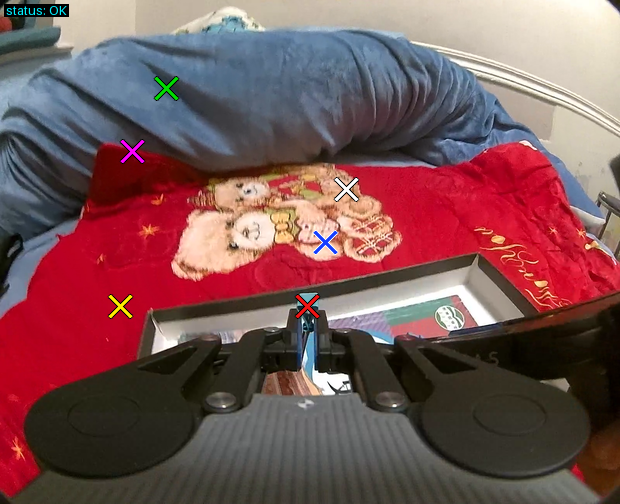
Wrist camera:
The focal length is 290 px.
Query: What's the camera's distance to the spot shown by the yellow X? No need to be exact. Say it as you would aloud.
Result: Twenty-five centimetres.
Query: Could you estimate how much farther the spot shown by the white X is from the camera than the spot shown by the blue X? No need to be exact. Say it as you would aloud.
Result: Thirteen centimetres.
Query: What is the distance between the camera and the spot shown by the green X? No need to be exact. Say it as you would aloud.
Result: Thirty-nine centimetres.
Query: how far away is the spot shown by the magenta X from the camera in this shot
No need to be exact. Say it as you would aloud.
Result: Thirty-seven centimetres.
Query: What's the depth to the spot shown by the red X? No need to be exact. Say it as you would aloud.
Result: Fourteen centimetres.
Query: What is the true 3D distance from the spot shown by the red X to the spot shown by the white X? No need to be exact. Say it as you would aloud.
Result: Thirty-seven centimetres.
